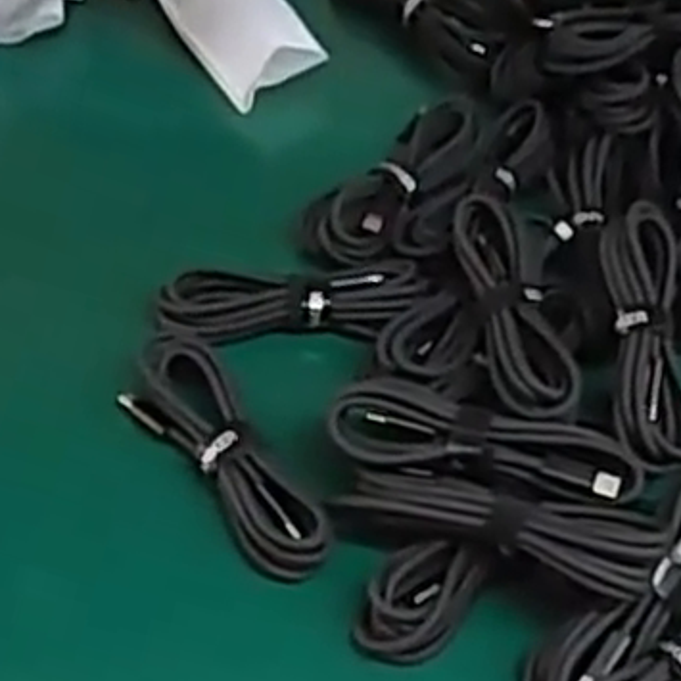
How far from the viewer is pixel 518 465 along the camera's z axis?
447 millimetres

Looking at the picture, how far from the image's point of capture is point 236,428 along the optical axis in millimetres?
473

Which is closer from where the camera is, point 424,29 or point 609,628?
point 609,628

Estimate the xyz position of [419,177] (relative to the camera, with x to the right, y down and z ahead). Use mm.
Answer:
(35, -72, 571)

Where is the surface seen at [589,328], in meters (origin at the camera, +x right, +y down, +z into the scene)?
(0.101, -0.004, 0.521)

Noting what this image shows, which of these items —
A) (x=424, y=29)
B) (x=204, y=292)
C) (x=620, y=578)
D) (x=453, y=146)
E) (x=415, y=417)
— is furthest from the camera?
(x=424, y=29)

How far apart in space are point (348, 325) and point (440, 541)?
0.112m

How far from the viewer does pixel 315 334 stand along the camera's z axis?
0.538 m

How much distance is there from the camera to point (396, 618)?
16.95 inches

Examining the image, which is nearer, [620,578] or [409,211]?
[620,578]

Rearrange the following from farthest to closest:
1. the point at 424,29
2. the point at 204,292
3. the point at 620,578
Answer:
the point at 424,29 > the point at 204,292 > the point at 620,578

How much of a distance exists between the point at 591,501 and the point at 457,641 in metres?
0.068

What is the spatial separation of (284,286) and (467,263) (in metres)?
0.075

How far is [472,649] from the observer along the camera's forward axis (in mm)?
443

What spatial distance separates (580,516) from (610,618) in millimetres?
35

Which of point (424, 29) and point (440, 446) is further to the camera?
point (424, 29)

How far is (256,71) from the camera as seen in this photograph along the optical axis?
23.70 inches

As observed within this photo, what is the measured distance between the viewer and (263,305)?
20.45 inches

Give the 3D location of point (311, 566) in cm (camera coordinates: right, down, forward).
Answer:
(-1.0, 8.2, 45.8)

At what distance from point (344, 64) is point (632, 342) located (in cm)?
24.0

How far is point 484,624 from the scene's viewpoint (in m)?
0.449

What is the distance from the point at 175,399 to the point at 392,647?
12.9 cm

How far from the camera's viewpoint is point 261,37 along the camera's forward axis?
1.976 feet
